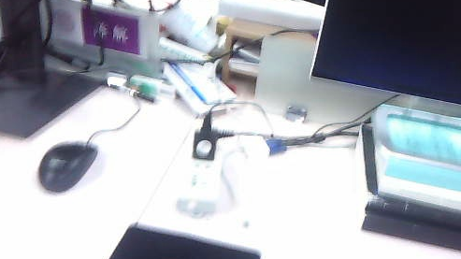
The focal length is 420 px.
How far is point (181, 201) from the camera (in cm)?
59.0
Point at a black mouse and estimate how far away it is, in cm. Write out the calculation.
Pixel: (65, 163)
Edges: (48, 189), (79, 142)
Size in the image = √((79 − 48)² + (189 − 142)²) = 56 px
Physical size ≈ 8.2 cm
Depth = focal length × physical size ÷ size in the image = 420 × 8.2 ÷ 56 = 61.5 cm
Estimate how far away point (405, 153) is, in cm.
63.1
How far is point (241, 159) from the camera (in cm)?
72.6
